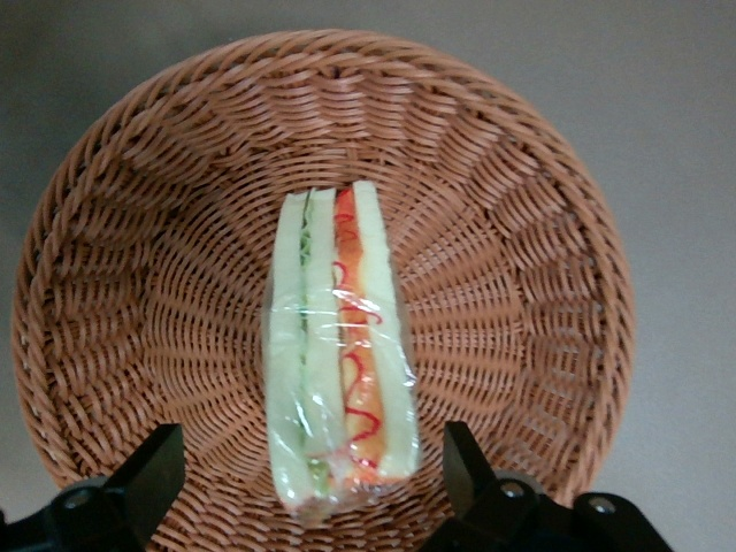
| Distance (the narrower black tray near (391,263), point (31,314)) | Not in the image |
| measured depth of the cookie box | Not found |
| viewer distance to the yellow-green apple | Not found |
| sandwich pixel | (340,346) |
